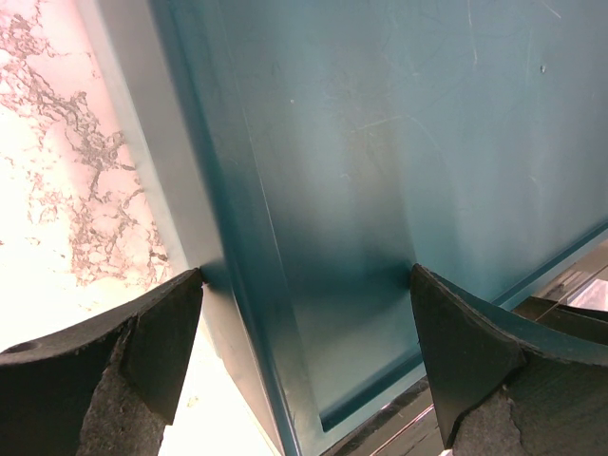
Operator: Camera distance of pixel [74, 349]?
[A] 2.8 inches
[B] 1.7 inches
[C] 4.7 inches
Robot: [A] 2.8 inches
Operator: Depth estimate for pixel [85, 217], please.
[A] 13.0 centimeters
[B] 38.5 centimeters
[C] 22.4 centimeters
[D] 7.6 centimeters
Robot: [C] 22.4 centimeters
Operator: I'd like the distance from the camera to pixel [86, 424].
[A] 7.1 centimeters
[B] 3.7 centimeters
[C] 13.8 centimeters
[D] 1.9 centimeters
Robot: [A] 7.1 centimeters
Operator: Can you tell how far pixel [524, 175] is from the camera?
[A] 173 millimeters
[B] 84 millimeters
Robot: [A] 173 millimeters
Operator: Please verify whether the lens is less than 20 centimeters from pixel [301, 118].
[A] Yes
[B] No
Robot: [A] Yes
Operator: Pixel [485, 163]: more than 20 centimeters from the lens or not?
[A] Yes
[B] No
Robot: [B] No
